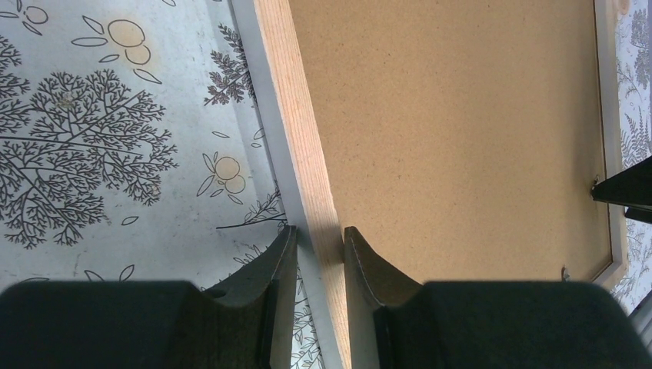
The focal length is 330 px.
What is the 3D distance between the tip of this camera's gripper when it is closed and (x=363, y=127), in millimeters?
55

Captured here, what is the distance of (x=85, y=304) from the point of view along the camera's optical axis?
0.03 meters

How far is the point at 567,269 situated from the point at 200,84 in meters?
0.32

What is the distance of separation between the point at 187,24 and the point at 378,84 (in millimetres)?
91

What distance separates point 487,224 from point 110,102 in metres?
0.22

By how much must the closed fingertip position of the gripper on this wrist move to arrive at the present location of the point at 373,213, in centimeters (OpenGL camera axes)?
(2.6, 0.6, -2.1)

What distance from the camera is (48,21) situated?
0.11 metres

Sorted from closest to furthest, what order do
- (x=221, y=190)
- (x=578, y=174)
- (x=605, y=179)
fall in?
(x=221, y=190), (x=578, y=174), (x=605, y=179)

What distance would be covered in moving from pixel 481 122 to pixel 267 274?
181 mm

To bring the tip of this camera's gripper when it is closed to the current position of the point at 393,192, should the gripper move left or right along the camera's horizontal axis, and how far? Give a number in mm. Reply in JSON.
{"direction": "right", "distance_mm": 37}

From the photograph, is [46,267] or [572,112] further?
[572,112]

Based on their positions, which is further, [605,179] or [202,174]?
[605,179]

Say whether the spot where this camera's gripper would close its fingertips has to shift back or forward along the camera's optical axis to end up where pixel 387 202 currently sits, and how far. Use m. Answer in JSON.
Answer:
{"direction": "forward", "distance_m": 0.025}

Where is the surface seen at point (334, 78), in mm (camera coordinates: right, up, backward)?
(3, 52, -155)

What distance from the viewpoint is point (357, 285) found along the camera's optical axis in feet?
0.28

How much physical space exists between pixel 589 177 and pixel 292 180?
295 mm

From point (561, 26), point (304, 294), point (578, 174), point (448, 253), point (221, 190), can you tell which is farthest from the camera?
point (578, 174)

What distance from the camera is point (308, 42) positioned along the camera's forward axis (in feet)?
0.49

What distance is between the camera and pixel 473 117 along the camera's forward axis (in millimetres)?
207

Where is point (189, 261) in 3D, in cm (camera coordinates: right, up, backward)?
(-5.5, -3.0, -13.2)

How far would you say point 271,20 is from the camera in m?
0.13

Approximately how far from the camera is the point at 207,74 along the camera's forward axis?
13.3 centimetres

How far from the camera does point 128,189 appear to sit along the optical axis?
120 mm

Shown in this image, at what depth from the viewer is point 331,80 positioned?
155mm

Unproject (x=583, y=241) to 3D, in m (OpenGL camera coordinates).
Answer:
(0.228, -0.047, -0.291)

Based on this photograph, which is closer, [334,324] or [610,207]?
[334,324]

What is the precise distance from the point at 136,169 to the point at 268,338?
0.09 meters
